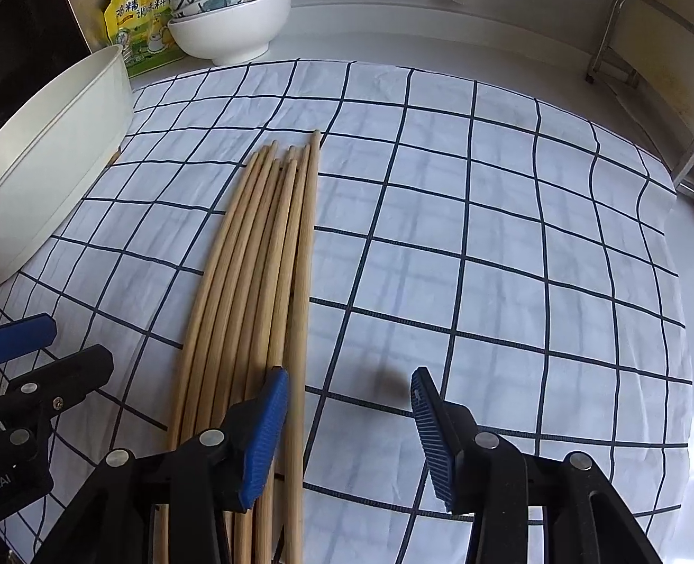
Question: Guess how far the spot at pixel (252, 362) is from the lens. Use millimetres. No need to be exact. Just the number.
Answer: 123

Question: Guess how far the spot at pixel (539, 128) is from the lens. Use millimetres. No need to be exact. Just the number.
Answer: 169

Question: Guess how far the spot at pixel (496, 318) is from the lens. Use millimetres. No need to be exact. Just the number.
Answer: 131

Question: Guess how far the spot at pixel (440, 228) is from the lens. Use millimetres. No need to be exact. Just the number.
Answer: 154

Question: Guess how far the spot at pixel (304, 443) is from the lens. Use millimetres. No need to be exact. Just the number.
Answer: 112

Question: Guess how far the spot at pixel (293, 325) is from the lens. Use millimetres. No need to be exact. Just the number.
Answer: 132

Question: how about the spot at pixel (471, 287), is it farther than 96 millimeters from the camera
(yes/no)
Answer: yes

